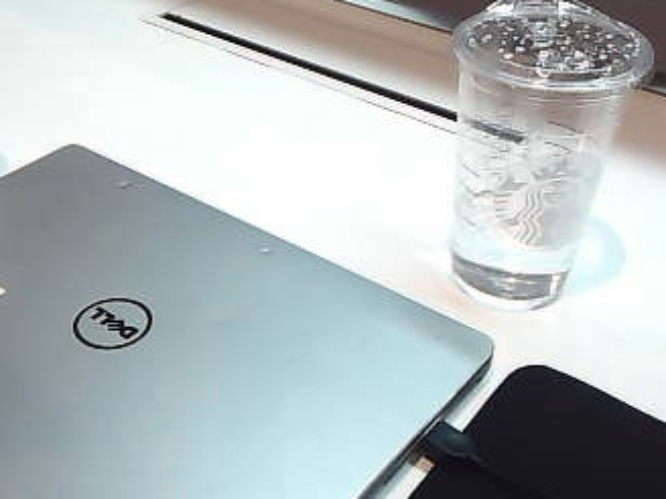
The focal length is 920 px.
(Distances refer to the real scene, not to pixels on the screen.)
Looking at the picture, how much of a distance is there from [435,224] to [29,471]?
0.991ft

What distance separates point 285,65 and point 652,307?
1.230 ft

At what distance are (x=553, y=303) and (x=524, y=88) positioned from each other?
0.145m

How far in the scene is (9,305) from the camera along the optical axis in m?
0.476

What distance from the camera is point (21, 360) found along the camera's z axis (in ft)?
1.458

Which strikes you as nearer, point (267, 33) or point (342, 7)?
point (267, 33)

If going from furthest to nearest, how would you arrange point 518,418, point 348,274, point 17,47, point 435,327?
1. point 17,47
2. point 348,274
3. point 435,327
4. point 518,418

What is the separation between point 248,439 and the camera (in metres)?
0.411

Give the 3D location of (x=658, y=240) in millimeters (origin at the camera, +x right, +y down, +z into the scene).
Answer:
(200, -6, 587)

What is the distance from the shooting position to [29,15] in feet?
2.765

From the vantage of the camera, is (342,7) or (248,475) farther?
(342,7)

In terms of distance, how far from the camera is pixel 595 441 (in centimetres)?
44.0

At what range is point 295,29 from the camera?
2.748 feet

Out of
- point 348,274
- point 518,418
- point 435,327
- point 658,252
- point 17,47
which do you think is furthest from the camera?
point 17,47

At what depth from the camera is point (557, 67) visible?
44.4 cm

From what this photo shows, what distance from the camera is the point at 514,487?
414 millimetres

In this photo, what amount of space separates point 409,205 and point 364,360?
0.173 metres

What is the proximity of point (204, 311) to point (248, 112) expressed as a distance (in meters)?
0.263

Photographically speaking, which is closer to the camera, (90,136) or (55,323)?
(55,323)

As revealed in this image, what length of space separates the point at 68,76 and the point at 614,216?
43.7 centimetres

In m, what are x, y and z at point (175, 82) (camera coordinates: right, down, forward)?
(-0.128, -0.136, 0.741)

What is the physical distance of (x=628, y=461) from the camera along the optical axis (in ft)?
1.412

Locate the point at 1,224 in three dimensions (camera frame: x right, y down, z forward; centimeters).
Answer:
(-19.7, -1.5, 53.6)
